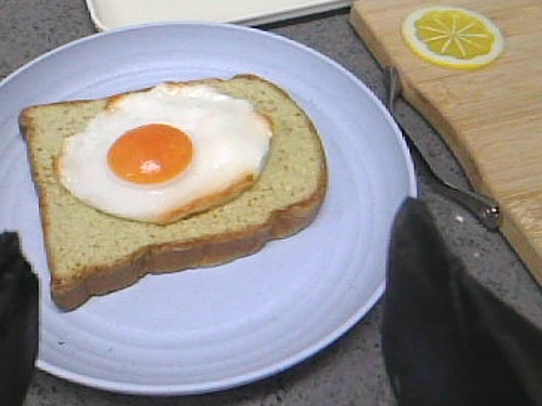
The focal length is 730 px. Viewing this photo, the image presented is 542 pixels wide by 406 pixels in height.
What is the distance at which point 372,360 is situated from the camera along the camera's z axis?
1.058 feet

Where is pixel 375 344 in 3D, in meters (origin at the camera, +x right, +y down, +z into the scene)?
(0.045, 0.060, 0.326)

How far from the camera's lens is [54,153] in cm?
35.1

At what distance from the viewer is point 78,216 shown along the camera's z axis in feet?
1.084

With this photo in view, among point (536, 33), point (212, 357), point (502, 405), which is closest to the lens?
point (502, 405)

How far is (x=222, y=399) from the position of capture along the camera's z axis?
0.308 m

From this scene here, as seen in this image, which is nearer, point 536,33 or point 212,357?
point 212,357

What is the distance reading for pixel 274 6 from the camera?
47.5cm

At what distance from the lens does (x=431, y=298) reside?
0.101 meters

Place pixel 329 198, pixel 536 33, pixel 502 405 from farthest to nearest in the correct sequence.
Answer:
pixel 536 33 → pixel 329 198 → pixel 502 405

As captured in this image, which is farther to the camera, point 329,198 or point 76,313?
point 329,198

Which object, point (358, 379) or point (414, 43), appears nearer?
point (358, 379)

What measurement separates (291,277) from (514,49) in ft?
0.665

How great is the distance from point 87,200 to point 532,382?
275 mm

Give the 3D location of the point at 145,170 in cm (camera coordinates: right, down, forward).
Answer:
(-5.8, -1.5, 33.4)

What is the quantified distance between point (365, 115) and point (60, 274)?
172 mm

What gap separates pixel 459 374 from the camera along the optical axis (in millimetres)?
94

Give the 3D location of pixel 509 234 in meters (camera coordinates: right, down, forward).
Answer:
(0.111, 0.014, 0.354)

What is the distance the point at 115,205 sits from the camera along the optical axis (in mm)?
328

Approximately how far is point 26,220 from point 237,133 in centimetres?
11.0

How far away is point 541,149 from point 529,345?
0.317m

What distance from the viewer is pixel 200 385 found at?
0.923 feet

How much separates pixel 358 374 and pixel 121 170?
0.448 ft
